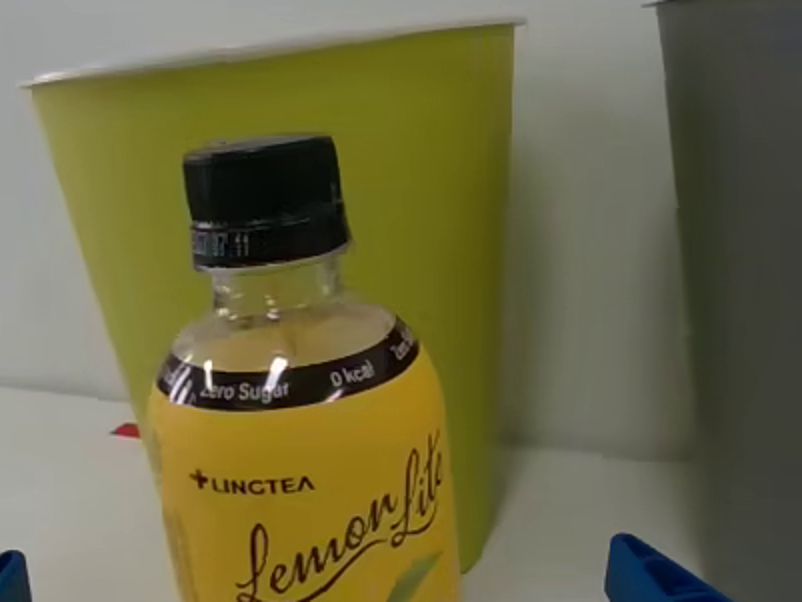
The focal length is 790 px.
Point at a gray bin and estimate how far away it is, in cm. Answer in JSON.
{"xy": [733, 67], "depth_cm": 20.8}
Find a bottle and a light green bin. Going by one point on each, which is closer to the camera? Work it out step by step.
Bottle: at (303, 467), depth: about 13.8 cm
Light green bin: at (423, 143), depth: about 26.3 cm
Depths: 13.8 < 26.3
Closer: bottle
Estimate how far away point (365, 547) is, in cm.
14.5
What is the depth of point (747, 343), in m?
0.237
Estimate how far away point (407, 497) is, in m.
0.147
